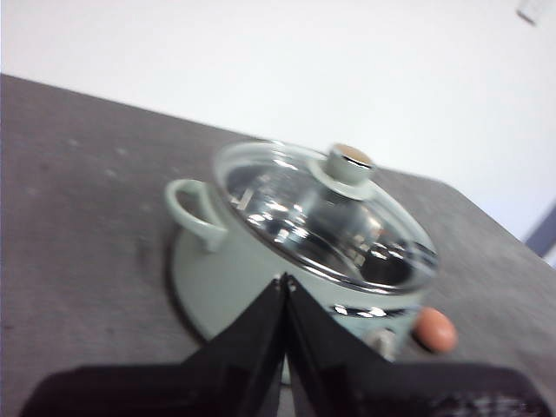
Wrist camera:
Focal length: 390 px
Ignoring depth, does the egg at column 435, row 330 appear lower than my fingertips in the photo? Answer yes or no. Yes.
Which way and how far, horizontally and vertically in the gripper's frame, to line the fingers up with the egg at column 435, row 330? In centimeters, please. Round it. It's 18 cm right and 24 cm down.
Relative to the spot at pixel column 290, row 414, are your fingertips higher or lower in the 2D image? The fingertips are higher in the 2D image.
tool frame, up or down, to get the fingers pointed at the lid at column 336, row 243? Go down.
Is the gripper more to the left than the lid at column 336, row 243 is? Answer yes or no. Yes
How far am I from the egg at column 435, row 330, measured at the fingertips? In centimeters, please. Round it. It's 42 cm.
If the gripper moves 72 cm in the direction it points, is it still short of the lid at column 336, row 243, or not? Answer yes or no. No
